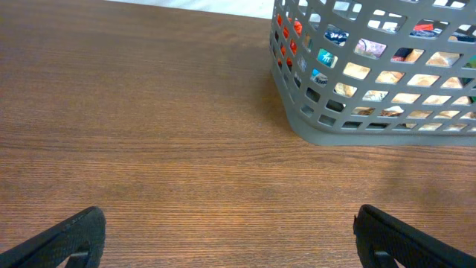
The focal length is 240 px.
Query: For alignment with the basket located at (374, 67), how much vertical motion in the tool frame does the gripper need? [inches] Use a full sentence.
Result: To bring the jaws onto the basket vertically in the wrist view, the gripper should travel 1.3 inches up.
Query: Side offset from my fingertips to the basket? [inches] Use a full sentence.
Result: Measured left/right from the fingertips, the basket sits 4.6 inches to the right.
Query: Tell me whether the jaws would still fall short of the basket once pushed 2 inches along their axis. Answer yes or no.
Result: Yes
